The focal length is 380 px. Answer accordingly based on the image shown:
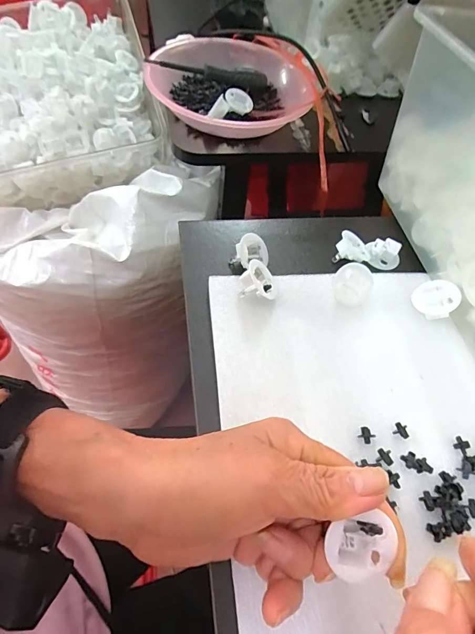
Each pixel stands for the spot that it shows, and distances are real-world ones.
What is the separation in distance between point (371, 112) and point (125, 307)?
0.422 metres

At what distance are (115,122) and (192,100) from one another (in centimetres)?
12.3

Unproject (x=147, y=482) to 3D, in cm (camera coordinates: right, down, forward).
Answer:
(-3.8, 7.0, 16.2)

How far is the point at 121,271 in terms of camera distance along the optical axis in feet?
1.613

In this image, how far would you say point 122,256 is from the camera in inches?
18.53

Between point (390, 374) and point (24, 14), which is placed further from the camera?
point (24, 14)

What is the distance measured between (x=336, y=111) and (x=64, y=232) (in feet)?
1.271

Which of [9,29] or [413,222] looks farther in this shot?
[9,29]

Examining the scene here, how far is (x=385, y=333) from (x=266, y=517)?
7.01 inches

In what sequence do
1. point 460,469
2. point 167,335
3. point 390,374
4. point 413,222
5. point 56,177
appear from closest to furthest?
point 460,469 < point 390,374 < point 413,222 < point 56,177 < point 167,335

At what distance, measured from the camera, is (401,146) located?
0.363m

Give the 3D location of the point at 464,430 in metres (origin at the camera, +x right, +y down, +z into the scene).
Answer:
(0.151, 0.076, 0.254)

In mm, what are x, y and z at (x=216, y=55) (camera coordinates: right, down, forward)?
(-28, -344, 502)

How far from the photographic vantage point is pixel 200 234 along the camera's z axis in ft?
1.124

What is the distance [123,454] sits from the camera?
17.0cm

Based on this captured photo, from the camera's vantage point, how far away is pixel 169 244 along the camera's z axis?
0.488 metres

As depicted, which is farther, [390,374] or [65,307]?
[65,307]

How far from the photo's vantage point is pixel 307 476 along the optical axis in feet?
0.551

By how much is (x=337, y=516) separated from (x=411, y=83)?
353 mm

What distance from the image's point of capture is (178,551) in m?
0.172

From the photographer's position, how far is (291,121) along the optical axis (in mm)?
436

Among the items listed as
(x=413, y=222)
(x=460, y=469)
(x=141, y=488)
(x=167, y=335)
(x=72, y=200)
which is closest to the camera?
(x=141, y=488)

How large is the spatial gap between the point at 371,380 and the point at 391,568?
0.121 metres
